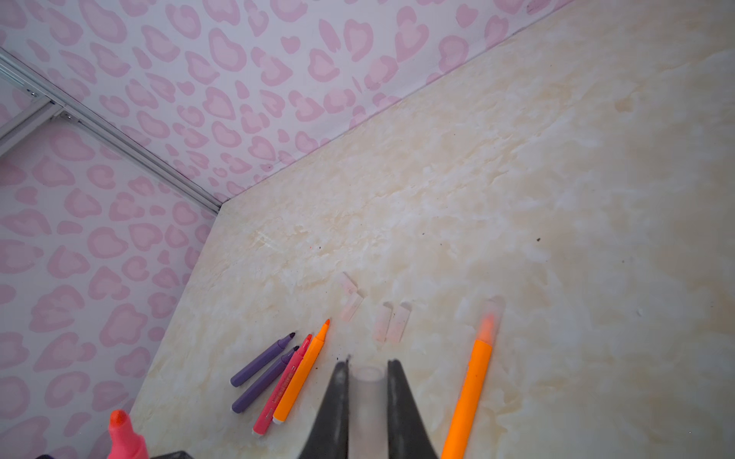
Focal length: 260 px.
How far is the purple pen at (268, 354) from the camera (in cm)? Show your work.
Actual span ≈ 11.8 cm
Edges: (232, 384), (295, 333)
Span in the image = √((295 − 232)² + (384 − 333)²) = 81 px
Distance from the camera = focal length × actual span / span in the image = 260 × 11.8 / 81 = 37.9 cm
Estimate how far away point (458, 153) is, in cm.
37.4
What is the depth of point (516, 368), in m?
0.22
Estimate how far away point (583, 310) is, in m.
0.21
